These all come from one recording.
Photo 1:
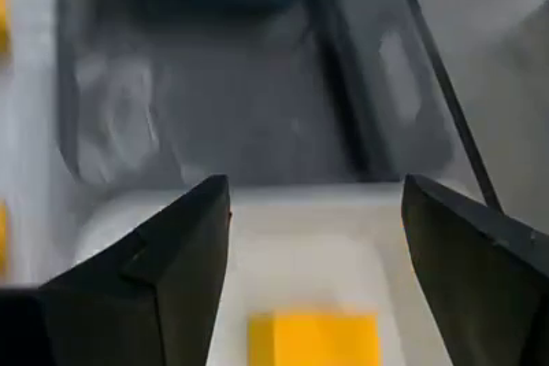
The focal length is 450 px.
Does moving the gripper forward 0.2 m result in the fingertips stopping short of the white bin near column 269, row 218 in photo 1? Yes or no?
no
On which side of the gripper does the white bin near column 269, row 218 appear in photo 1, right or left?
left
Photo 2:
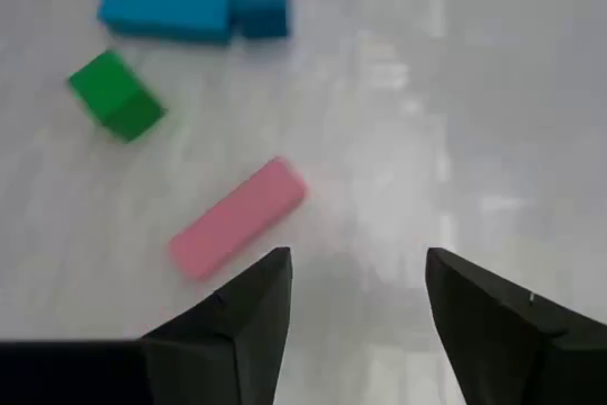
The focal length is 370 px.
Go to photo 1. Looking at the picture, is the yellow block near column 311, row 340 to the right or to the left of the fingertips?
right
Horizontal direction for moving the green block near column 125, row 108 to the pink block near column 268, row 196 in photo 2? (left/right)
right
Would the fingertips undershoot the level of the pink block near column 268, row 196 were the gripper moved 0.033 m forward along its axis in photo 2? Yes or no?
yes
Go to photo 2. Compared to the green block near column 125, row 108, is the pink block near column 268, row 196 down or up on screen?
down
